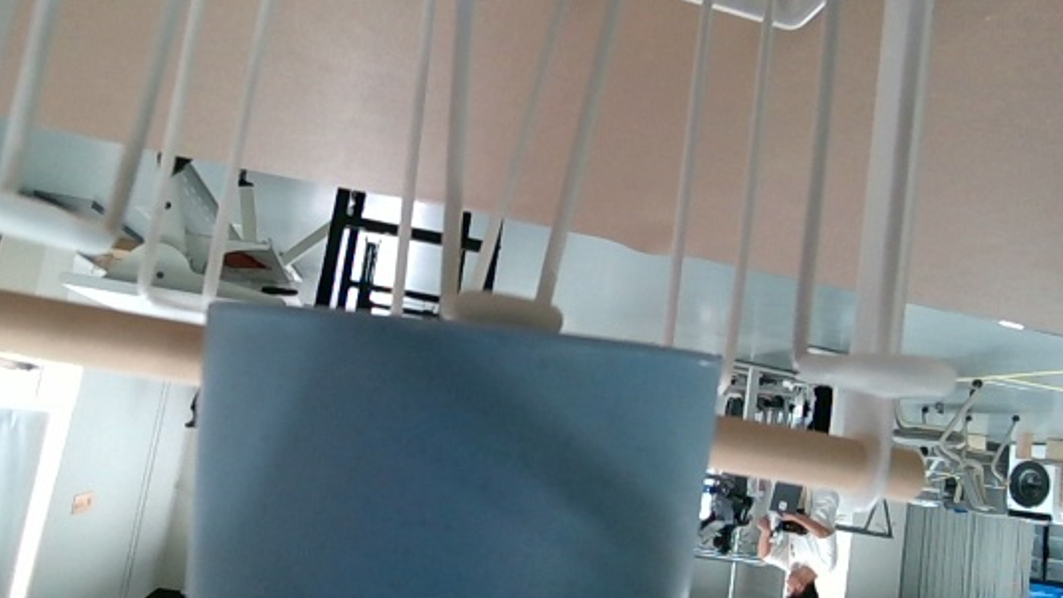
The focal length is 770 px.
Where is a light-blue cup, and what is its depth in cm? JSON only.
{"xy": [444, 525], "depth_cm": 8.9}
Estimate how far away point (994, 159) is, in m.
0.376
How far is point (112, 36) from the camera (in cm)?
38.0
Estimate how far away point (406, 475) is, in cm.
8.8
